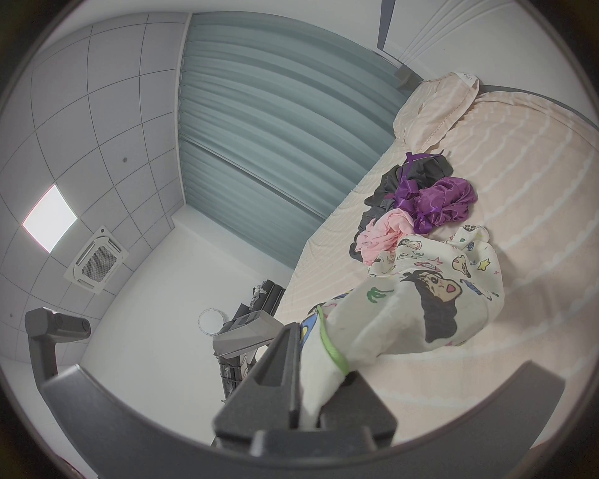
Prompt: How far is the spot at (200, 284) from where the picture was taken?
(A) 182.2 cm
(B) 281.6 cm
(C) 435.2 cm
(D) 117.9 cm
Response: B

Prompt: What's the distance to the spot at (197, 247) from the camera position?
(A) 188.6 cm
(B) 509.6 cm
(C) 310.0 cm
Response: C

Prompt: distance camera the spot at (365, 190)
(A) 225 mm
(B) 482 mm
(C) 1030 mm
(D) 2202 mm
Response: C

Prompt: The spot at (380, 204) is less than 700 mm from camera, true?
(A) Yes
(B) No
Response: A

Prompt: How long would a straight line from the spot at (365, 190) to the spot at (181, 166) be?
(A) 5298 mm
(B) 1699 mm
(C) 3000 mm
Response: C

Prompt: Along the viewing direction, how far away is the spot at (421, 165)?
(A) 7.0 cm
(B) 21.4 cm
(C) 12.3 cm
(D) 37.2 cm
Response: D

